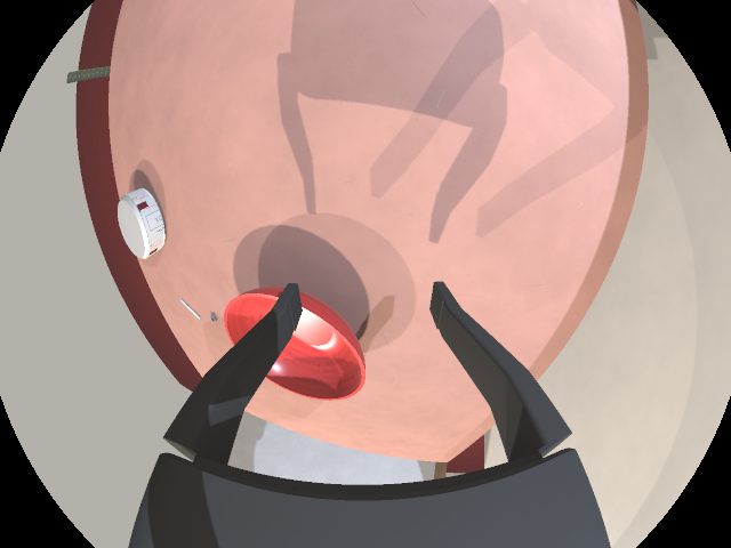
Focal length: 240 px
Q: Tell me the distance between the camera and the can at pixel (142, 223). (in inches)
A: 6.9 inches
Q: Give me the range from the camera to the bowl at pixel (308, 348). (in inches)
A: 9.6 inches
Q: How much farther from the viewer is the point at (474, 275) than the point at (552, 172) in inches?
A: 2.0 inches
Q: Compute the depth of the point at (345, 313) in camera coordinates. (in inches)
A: 8.3 inches
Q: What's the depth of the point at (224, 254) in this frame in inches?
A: 8.2 inches
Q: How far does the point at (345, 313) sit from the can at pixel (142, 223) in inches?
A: 9.6 inches
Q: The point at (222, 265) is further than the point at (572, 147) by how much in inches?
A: 4.8 inches
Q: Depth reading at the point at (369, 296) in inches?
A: 7.6 inches
